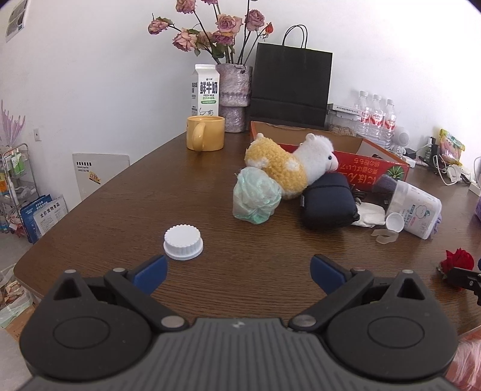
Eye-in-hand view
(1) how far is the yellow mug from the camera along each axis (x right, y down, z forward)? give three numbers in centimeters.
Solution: (-7.7, -16.4, 50.4)
